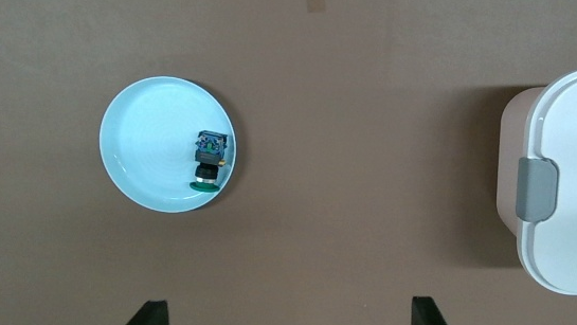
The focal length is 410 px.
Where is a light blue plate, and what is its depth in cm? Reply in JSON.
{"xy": [154, 120], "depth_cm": 55.7}
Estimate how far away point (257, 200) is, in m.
0.576
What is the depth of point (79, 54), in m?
0.546
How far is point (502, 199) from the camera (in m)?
0.528
